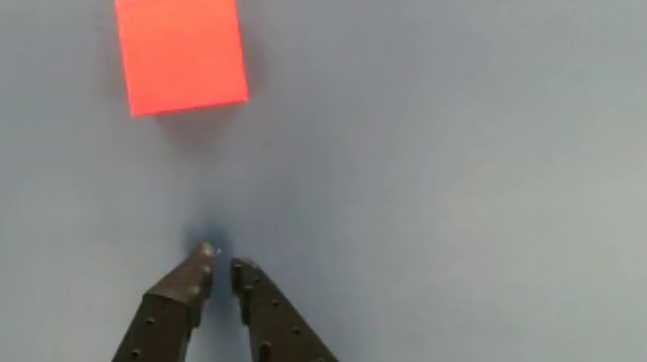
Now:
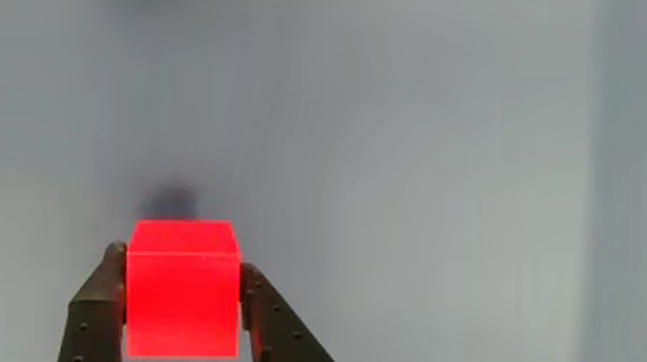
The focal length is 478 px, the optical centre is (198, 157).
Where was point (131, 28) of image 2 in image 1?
out of view
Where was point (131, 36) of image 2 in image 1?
out of view
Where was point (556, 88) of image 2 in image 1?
out of view
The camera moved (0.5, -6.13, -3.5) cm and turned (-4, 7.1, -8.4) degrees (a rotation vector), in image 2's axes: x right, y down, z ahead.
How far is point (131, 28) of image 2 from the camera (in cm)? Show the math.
Match in image 1: out of view, so can't triangulate
Depth ~ 17.7 cm
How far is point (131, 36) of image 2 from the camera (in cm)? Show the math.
Match in image 1: out of view, so can't triangulate
Depth ~ 17.7 cm
